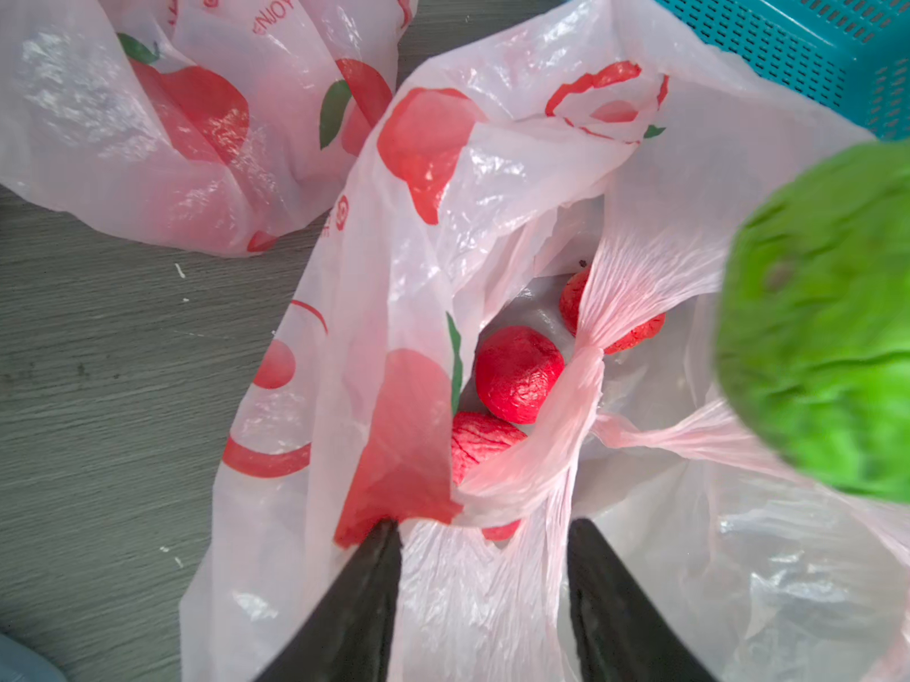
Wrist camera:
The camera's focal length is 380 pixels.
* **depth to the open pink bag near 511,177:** 0.11 meters.
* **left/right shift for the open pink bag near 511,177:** 0.01 meters to the right.
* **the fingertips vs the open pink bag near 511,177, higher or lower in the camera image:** Lower.
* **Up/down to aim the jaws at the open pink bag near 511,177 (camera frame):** Up.
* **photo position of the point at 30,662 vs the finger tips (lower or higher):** Lower.
